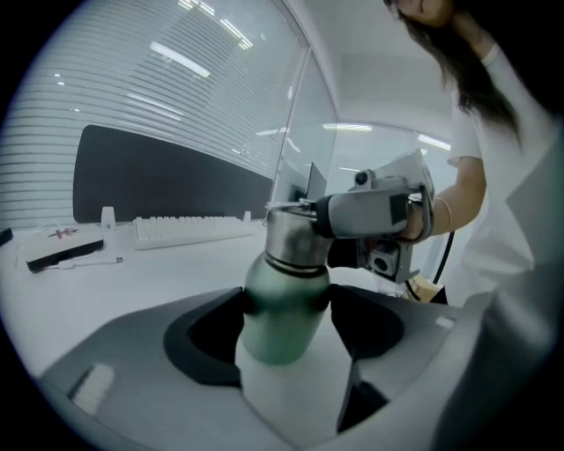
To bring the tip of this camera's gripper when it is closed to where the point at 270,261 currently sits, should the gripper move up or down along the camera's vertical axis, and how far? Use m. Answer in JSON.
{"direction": "up", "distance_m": 0.032}

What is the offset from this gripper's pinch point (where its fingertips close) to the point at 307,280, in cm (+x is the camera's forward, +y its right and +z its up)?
(-4.3, 0.4, 2.2)

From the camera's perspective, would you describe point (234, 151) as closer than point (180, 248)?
No

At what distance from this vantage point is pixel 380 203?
2.65 inches

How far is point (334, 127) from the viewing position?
1691 mm

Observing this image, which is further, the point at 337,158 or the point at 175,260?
the point at 337,158

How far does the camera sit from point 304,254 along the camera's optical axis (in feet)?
0.217

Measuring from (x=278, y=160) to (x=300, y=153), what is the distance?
33.3 centimetres

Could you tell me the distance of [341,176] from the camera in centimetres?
184.4

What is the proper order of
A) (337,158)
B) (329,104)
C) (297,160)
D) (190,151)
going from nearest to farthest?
1. (190,151)
2. (297,160)
3. (329,104)
4. (337,158)

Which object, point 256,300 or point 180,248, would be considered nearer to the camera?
point 256,300

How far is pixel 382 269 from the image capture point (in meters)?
0.127

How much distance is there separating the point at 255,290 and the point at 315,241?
0.149 feet

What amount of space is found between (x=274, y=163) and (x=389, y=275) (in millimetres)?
802

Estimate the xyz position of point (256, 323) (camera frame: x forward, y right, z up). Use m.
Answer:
(0.073, -0.018, -0.066)

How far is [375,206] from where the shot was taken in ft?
0.219

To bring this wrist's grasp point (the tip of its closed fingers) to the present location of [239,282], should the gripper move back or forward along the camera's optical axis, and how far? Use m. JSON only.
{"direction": "forward", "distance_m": 0.093}

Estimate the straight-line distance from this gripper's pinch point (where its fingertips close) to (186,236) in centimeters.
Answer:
28.5

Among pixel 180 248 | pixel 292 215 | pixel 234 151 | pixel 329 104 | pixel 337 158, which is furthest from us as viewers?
pixel 337 158

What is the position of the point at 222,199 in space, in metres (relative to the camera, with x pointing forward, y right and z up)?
(0.503, -0.250, 0.095)

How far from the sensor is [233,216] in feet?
1.901

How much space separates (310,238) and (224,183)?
1.708ft

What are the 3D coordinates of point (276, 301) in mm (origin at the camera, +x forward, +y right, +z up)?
(66, -4, -43)

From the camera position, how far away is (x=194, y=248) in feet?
0.864

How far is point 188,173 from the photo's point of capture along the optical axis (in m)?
0.356

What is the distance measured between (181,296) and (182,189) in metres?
0.354
